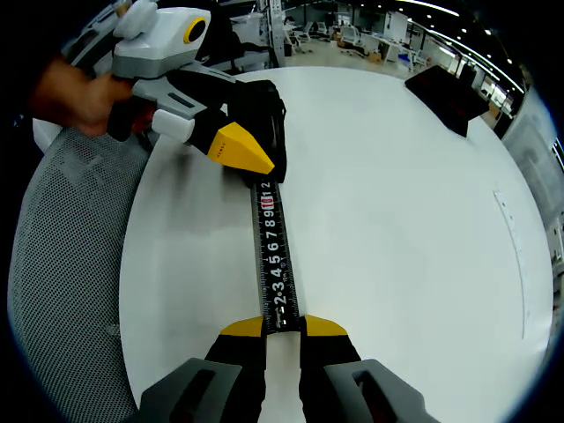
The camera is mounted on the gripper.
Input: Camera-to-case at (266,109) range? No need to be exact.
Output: 5 inches.
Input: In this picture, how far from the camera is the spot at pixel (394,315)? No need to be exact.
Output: 5 inches.
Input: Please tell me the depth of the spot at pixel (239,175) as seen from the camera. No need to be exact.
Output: 7 inches.
